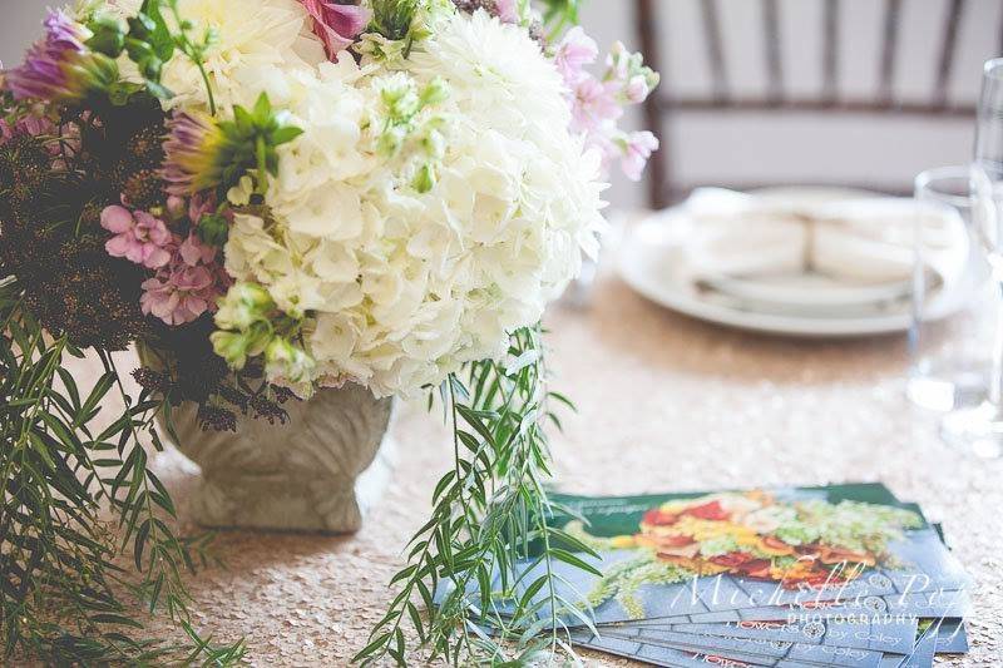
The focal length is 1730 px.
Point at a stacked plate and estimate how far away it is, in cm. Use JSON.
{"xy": [800, 261], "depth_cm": 129.1}
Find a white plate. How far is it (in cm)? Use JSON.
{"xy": [681, 296], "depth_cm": 129.0}
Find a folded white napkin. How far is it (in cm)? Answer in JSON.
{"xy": [819, 236], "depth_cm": 128.4}
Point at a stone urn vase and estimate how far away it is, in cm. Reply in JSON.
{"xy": [294, 465], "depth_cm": 98.9}
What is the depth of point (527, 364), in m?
0.929
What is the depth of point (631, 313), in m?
1.320
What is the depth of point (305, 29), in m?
0.898
